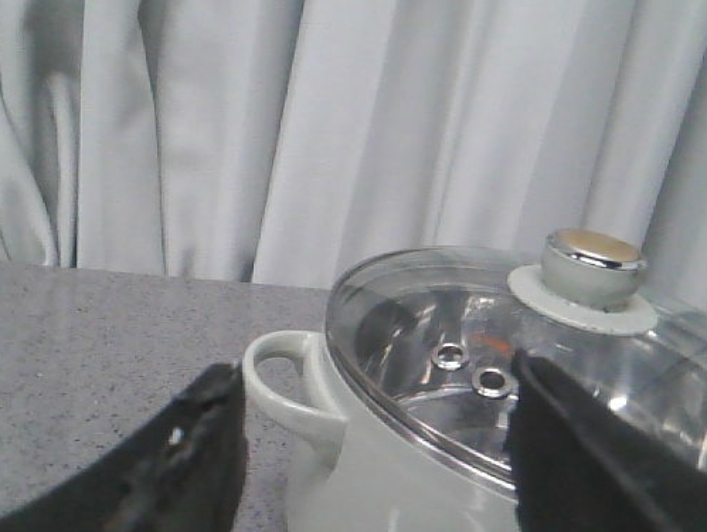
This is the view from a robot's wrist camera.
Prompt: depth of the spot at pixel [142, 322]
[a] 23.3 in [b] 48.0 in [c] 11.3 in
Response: [a] 23.3 in

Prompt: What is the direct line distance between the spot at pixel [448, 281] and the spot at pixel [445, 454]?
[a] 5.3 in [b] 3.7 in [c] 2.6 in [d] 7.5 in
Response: [d] 7.5 in

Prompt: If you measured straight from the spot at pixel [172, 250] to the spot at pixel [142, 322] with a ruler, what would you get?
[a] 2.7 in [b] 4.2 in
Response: [b] 4.2 in

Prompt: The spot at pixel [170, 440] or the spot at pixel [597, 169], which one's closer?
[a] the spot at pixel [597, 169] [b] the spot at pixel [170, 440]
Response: [b] the spot at pixel [170, 440]

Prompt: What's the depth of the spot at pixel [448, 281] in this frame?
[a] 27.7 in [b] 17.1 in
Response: [b] 17.1 in

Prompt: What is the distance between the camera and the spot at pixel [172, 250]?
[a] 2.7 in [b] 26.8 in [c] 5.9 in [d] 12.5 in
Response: [b] 26.8 in

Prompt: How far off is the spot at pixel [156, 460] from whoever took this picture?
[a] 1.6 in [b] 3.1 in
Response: [b] 3.1 in

